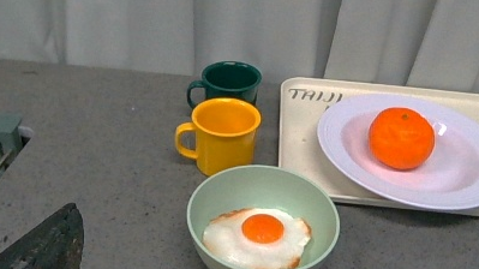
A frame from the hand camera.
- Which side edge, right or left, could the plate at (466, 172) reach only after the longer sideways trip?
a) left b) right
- a
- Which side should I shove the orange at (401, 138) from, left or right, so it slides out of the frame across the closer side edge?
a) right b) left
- b
